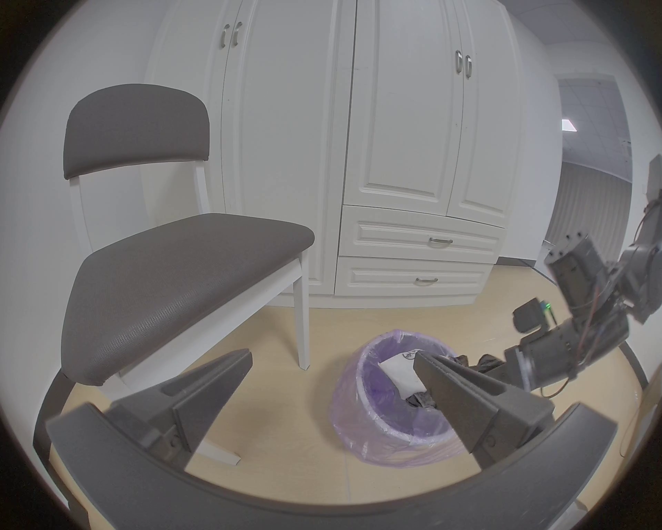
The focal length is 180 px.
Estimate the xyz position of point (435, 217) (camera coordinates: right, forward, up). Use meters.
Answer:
(0.385, 0.587, 0.175)

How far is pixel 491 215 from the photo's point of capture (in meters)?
0.587

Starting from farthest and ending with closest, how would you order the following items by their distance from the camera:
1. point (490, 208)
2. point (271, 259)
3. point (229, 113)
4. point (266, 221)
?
point (490, 208)
point (229, 113)
point (266, 221)
point (271, 259)

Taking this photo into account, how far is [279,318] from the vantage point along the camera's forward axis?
70.3cm

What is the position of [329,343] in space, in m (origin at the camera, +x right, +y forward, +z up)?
(-0.006, 0.612, -0.280)

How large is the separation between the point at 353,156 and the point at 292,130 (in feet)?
0.659

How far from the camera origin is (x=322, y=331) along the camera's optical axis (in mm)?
658

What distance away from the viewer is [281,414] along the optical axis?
0.378 metres

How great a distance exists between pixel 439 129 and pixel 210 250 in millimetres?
717

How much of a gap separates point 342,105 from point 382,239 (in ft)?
1.492

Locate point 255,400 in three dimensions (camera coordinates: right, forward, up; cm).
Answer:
(-21.0, 40.0, -37.6)

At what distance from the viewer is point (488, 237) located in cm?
62.6

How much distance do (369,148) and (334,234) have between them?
0.990 ft

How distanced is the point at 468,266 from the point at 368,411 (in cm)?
78.0

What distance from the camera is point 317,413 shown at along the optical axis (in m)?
0.392

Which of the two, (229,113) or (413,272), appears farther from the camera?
(413,272)

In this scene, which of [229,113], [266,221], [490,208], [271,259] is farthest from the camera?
[490,208]

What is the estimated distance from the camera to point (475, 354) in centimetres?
54.6

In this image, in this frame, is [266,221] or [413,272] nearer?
[266,221]

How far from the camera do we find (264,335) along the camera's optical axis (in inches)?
24.21

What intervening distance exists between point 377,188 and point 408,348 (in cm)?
47.2

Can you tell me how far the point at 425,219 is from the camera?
1.935 ft
